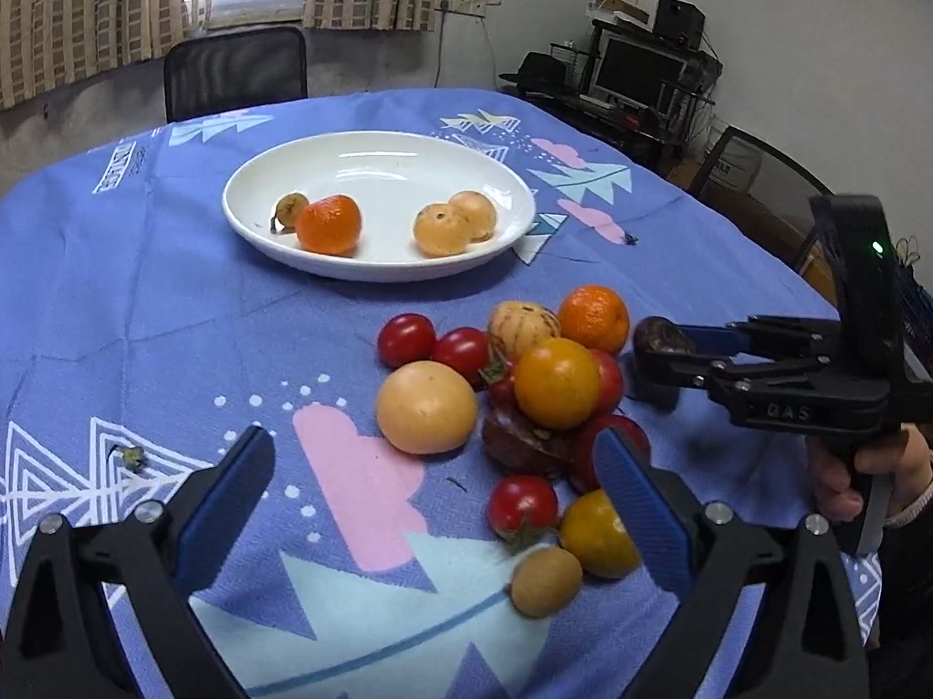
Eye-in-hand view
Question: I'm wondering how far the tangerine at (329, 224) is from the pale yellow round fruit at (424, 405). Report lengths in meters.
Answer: I'd say 0.141 m.

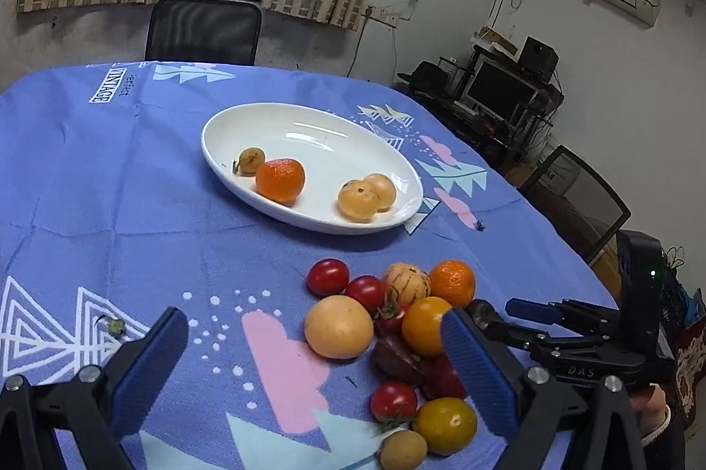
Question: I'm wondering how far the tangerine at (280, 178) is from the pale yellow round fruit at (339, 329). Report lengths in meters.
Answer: I'd say 0.144 m.

